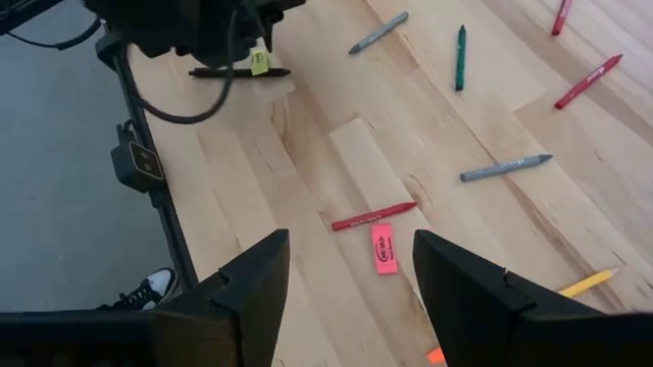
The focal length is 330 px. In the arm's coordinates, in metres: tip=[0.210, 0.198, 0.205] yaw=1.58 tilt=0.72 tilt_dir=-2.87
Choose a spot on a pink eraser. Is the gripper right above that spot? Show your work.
Pink eraser: at (385, 250)
Where the gripper would land: (387, 278)
Gap right in the image ≈ -0.001 m
Gap up in the image ≈ 0.026 m
Image right, in the arm's axes = (cos(yaw), sin(yaw)) = (cos(1.58), sin(1.58)) = (-0.009, 1.000)
Image up, in the arm's axes = (-sin(yaw), cos(yaw)) = (-1.000, -0.009)
Move = gap right × image right + gap up × image up = -0.001 × (-0.009, 1.000) + 0.026 × (-1.000, -0.009) = (-0.026, -0.001) m
Goal = tip + move = (0.210, 0.198) + (-0.026, -0.001) = (0.184, 0.197) m
Distance to move = √((-0.026)² + (-0.001)²) = 0.026 m
Lined up (within 0.02 m)? 0.026 ≥ 0.02, so no
